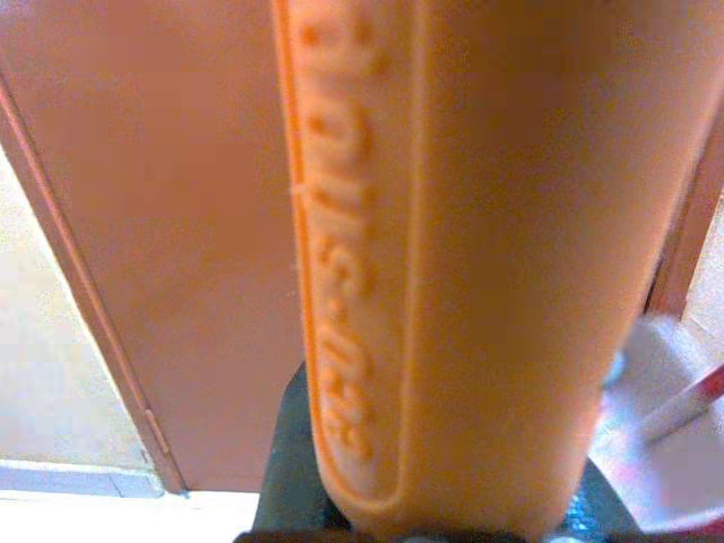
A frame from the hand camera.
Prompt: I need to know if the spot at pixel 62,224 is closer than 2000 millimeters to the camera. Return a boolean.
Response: True

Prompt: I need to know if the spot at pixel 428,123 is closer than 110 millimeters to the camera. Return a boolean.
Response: True

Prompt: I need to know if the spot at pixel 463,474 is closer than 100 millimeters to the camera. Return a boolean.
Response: True

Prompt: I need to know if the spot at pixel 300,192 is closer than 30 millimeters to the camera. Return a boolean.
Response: False

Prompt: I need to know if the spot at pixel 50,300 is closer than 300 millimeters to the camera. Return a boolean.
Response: False

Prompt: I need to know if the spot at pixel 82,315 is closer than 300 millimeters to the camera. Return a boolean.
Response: False

